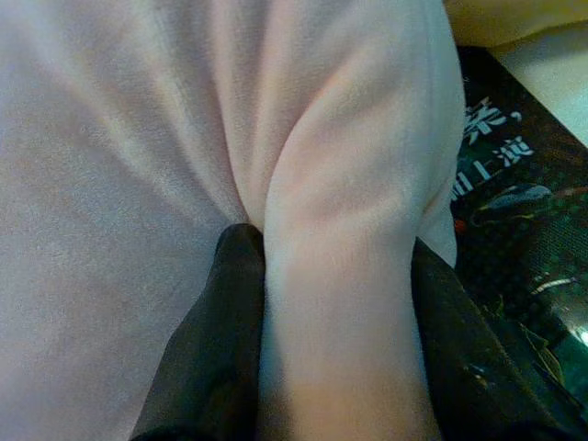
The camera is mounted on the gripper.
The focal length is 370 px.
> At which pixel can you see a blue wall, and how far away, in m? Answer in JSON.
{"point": null, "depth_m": null}
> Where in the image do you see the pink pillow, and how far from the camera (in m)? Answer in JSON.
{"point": [340, 277], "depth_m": 0.064}
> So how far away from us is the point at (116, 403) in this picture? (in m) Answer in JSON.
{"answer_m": 0.081}
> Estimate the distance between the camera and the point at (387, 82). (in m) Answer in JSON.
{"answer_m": 0.067}
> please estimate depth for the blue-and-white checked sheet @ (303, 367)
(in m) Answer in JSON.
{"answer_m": null}
